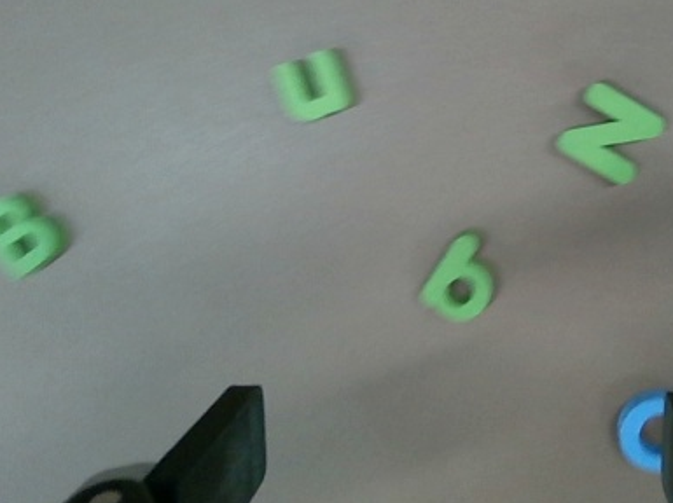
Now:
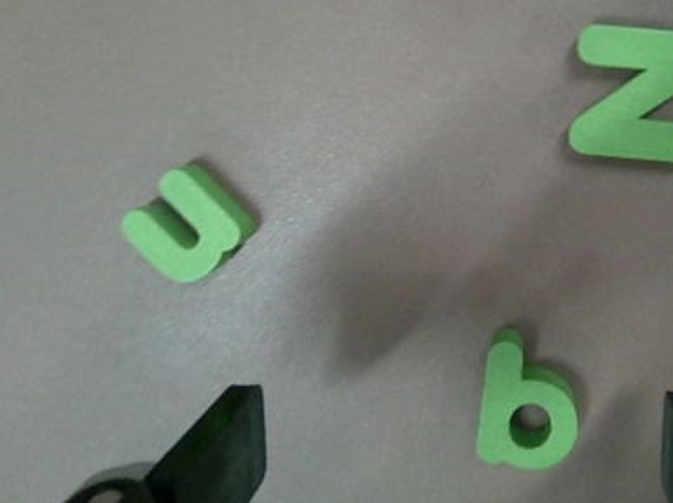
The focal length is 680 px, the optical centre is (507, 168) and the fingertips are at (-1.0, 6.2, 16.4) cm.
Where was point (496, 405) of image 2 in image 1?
[443, 274]
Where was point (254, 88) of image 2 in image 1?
[389, 21]
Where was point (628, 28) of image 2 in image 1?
[620, 94]
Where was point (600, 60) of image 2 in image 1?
[595, 104]
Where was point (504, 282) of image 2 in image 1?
[480, 205]
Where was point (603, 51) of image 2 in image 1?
[600, 100]
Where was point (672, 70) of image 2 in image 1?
[632, 128]
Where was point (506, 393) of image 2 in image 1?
[452, 269]
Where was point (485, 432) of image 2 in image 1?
[429, 287]
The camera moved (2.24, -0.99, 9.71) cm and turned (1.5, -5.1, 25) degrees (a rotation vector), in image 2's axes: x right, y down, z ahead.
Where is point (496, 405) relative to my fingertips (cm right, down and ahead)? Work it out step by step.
In image 1: (443, 274)
Lens distortion: small
Corrected for the turn = (443, 274) rotated by (-1.5, 5.1, -25) degrees = (556, 296)
Disparity in y = 296 − 405 = -109 px
Pixels from centre = 296 − 168 = 128 px
Depth = (focal length × move down − pixels from centre × move ahead) ÷ disparity = (680 × (-0.99) − 128 × 9.71) ÷ (-109) = (-673.2 − 1242.88) ÷ (-109) = -1916.08 ÷ (-109) = 17.6 cm
Right of the camera = (x − centre x) × depth ÷ focal length = (496 − 507) × 17.6 ÷ 680 = -0.3 cm
Down from the camera = (y − centre y) × depth ÷ focal length = (405 − 168) × 17.6 ÷ 680 = 6.1 cm
From the fingertips = (right, down, depth) − fingertips = (-0.3, 6.1, 17.6) − (-1.0, 6.2, 16.4) = (0.7, -0.1, 1.2) cm
Between the fingers? maybe
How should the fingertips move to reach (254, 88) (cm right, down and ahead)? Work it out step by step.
In image 1: (389, 21)
Lens distortion: small
Corrected for the turn = (389, 21) rotated by (-1.5, 5.1, -25) degrees = (403, 90)
Disparity in x = 403 − 254 = 149 px
Pixels from centre = 403 − 507 = -104 px
Depth = (focal length × move right − pixels from centre × move ahead) ÷ disparity = (680 × 2.24 − (-104) × 9.71) ÷ 149 = (1523.2 − (-1009.84)) ÷ 149 = 2533.04 ÷ 149 = 17.0 cm
Right of the camera = (x − centre x) × depth ÷ focal length = (254 − 507) × 17.0 ÷ 680 = -6.3 cm
Down from the camera = (y − centre y) × depth ÷ focal length = (88 − 168) × 17.0 ÷ 680 = -2.0 cm
From the fingertips = (right, down, depth) − fingertips = (-6.3, -2.0, 17.0) − (-1.0, 6.2, 16.4) = (-5.3, -8.2, 0.6) cm
Between the fingers? no
